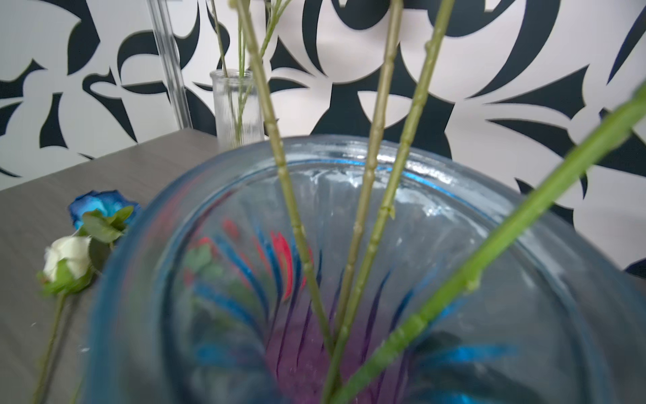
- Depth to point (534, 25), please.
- around 31.3 cm
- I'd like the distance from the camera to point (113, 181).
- around 45.6 cm
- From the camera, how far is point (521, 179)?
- around 39.4 cm
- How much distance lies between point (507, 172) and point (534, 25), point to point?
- around 20.3 cm
